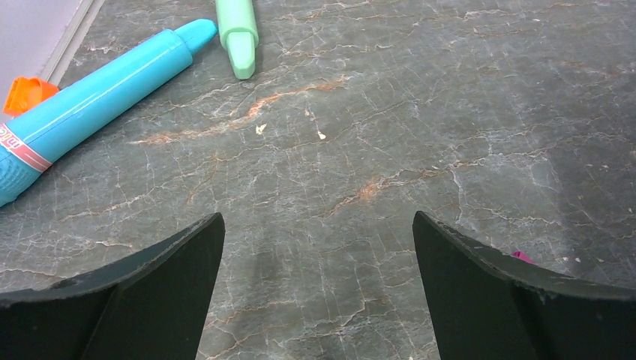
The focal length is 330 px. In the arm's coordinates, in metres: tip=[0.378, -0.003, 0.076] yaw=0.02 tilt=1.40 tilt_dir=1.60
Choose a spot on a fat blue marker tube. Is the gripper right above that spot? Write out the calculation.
Fat blue marker tube: at (56, 125)
Going straight down, the gripper lands at: (325, 259)
Gap right in the image: about -0.181 m
Gap up in the image: about 0.084 m
Image right, in the arm's axes = (cos(yaw), sin(yaw)) = (cos(0.02), sin(0.02)) = (1.000, 0.020)
Image up, in the arm's axes = (-sin(yaw), cos(yaw)) = (-0.020, 1.000)
Move = gap right * image right + gap up * image up = -0.181 * (1.000, 0.020) + 0.084 * (-0.020, 1.000) = (-0.183, 0.080) m
Target = tip + move = (0.378, -0.003) + (-0.183, 0.080) = (0.195, 0.077) m
Distance to move = sqrt((-0.183)^2 + 0.080^2) = 0.200 m
Lined up (within 0.02 m)? 0.200 >= 0.02, so no
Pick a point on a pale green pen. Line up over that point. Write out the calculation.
Pale green pen: at (244, 61)
Going straight down, the gripper lands at: (325, 259)
Gap right in the image: about -0.062 m
Gap up in the image: about 0.149 m
Image right, in the arm's axes = (cos(yaw), sin(yaw)) = (cos(0.02), sin(0.02)) = (1.000, 0.020)
Image up, in the arm's axes = (-sin(yaw), cos(yaw)) = (-0.020, 1.000)
Move = gap right * image right + gap up * image up = -0.062 * (1.000, 0.020) + 0.149 * (-0.020, 1.000) = (-0.065, 0.148) m
Target = tip + move = (0.378, -0.003) + (-0.065, 0.148) = (0.313, 0.145) m
Distance to move = sqrt((-0.065)^2 + 0.148^2) = 0.162 m
Lined up already (within 0.02 m)? 0.162 >= 0.02, so no
